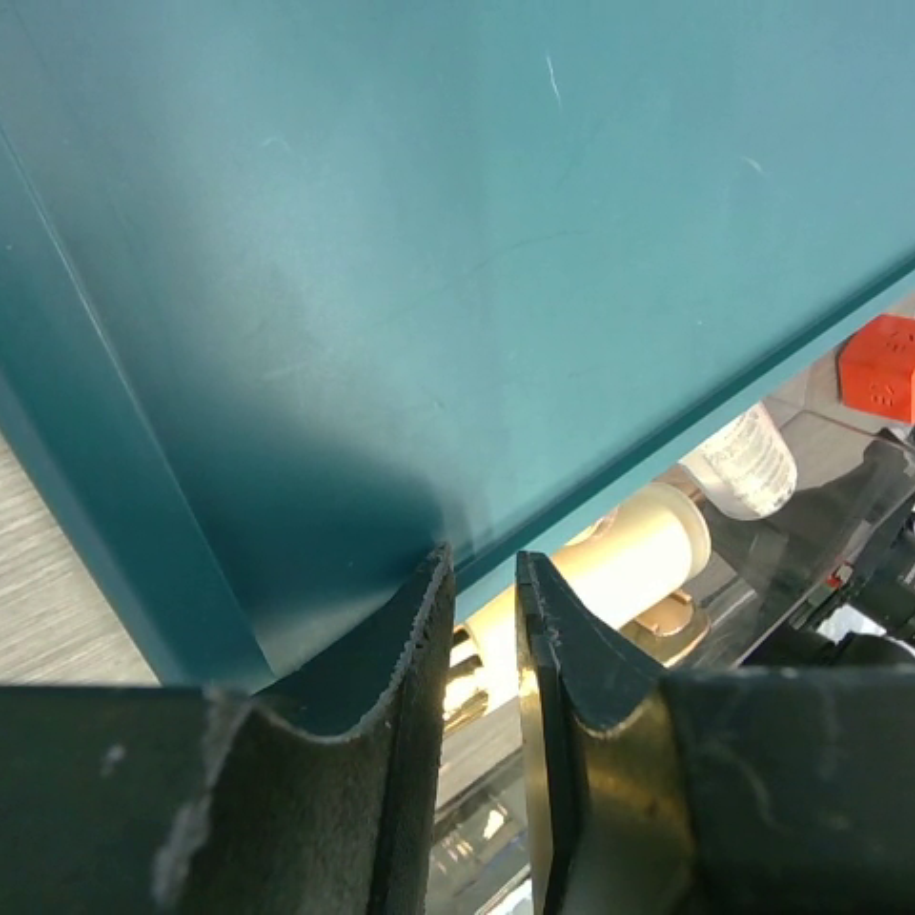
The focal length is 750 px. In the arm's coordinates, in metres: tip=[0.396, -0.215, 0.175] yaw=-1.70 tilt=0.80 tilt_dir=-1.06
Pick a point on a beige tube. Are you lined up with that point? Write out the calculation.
Beige tube: at (654, 548)
Spot straight below the gripper: (453, 533)
Error right in the image ≈ 0.115 m
Error up in the image ≈ -0.066 m
Image right, in the arm's axes = (cos(yaw), sin(yaw)) = (cos(-1.70), sin(-1.70)) = (-0.129, -0.992)
Image up, in the arm's axes = (-sin(yaw), cos(yaw)) = (0.992, -0.129)
Move = error right · image right + error up · image up = 0.115 · (-0.129, -0.992) + (-0.066) · (0.992, -0.129) = (-0.080, -0.106) m
New position = tip + move = (0.396, -0.215) + (-0.080, -0.106) = (0.316, -0.321) m
Length of the move = √((-0.080)² + (-0.106)²) = 0.133 m
Lined up (within 0.02 m)? 0.133 ≥ 0.02, so no
